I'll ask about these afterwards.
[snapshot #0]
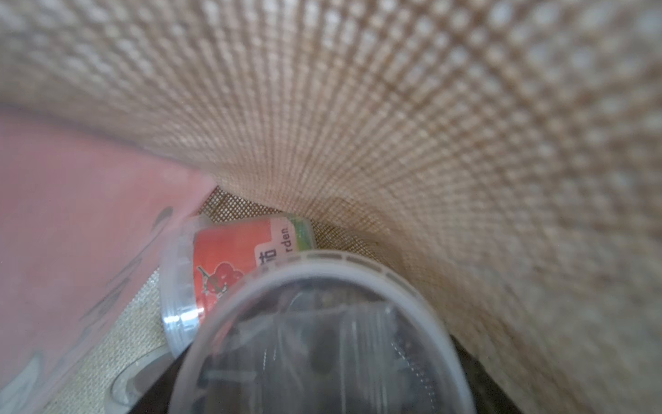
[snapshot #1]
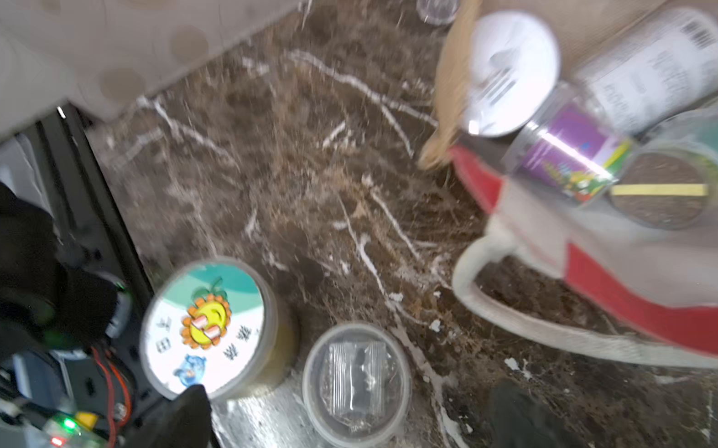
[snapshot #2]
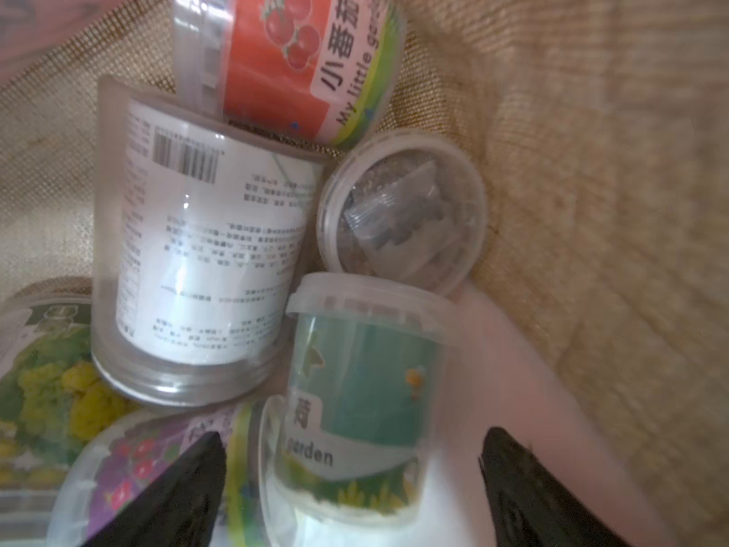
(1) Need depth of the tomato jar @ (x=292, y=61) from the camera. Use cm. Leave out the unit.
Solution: 9.6
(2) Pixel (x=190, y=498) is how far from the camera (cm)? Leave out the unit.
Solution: 7.6
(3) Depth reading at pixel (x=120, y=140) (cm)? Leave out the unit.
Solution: 9.9
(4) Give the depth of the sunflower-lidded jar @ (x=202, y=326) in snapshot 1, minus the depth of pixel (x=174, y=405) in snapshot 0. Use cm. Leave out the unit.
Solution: 12.2
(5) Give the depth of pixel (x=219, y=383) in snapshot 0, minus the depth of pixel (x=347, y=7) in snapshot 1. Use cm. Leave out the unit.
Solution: -37.8
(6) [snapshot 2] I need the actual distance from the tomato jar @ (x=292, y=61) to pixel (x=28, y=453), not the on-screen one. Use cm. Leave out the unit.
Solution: 15.4
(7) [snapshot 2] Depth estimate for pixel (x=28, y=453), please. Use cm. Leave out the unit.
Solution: 10.2
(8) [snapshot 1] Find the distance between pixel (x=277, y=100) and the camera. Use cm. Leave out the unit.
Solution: 38.3
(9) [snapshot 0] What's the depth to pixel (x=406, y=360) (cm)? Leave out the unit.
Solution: 7.6
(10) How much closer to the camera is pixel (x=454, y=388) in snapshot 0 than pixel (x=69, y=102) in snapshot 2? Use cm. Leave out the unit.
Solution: 4.9
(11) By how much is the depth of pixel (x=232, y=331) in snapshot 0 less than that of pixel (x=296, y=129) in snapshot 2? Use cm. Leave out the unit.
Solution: 3.8
